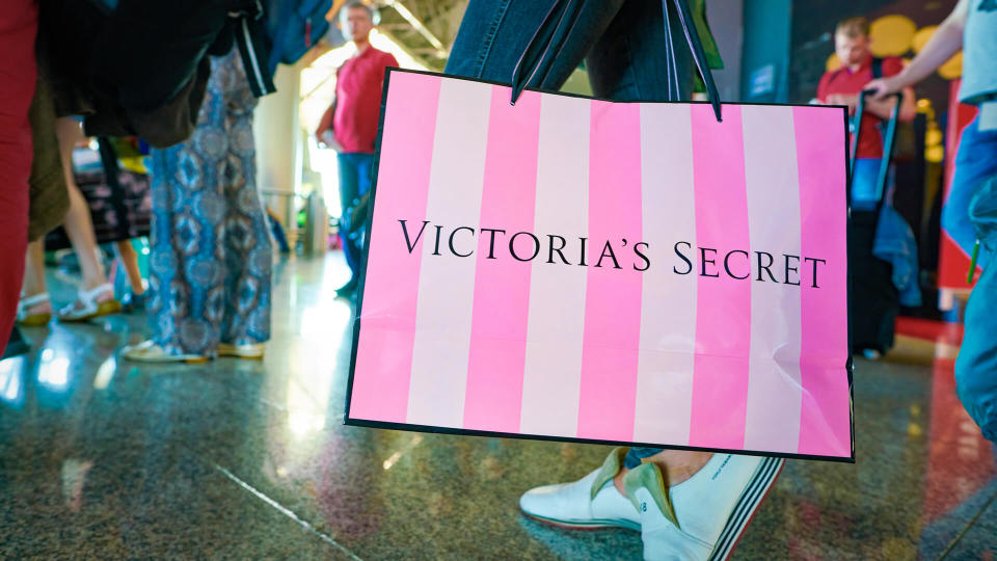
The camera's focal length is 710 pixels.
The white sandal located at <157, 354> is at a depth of 1710 mm.
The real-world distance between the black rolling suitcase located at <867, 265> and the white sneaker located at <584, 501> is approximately 1950 mm.
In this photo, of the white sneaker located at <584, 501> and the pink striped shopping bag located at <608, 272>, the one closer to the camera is the pink striped shopping bag.
